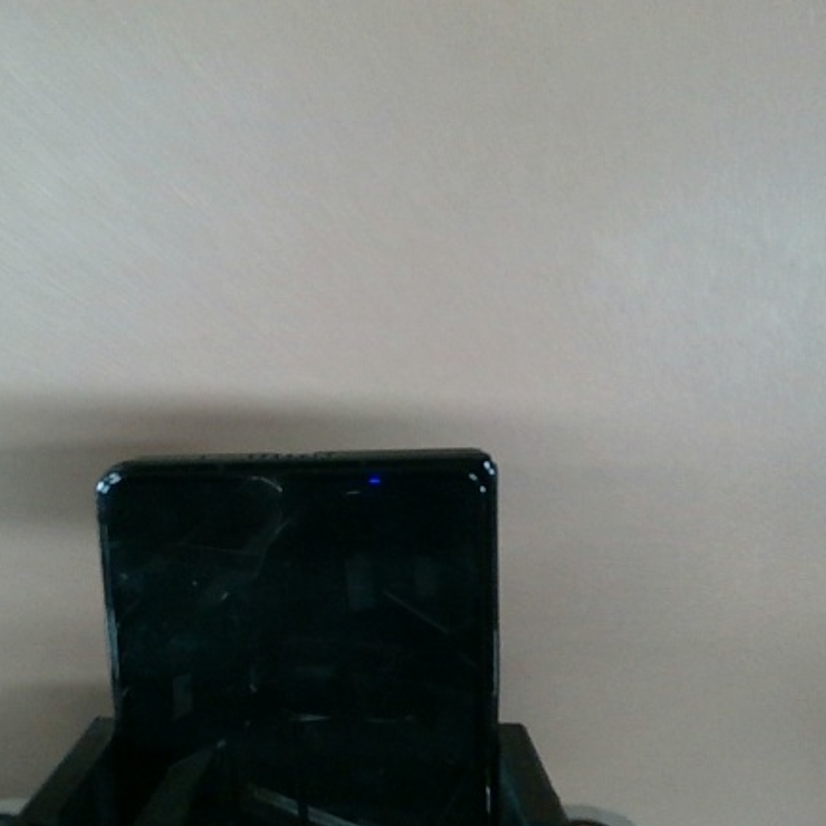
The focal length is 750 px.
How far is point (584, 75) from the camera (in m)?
0.191
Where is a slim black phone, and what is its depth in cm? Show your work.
Position in the image: (304, 609)
Edges: (114, 693), (496, 684)
Size in pixels = √((496 - 114)² + (693 - 684)²) = 382 px
Real size ≈ 6.8 cm
Distance from the camera = focal length · real size / size in pixels = 750 · 6.8 / 382 = 13.4 cm
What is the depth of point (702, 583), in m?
0.233
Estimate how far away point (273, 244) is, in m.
0.179
